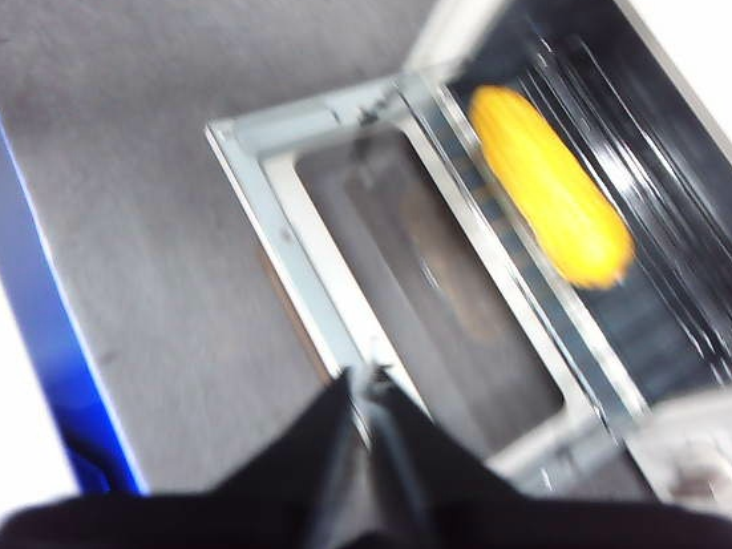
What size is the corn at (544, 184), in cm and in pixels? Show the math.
Real size ~ 14.0 cm
Opposite edges: (476, 93), (617, 281)
Size in the image = sqrt((617 - 476)**2 + (281 - 93)**2) = 235 px
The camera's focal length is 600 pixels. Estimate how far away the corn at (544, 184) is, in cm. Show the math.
Distance = focal length * real size / size in the image = 600 * 14.0 / 235 = 35.7 cm
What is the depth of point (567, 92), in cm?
48.4
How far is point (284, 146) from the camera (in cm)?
38.1
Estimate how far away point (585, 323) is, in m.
0.380
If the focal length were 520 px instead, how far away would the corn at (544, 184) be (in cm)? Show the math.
Distance = focal length * real size / size in the image = 520 * 14.0 / 235 = 31.0 cm
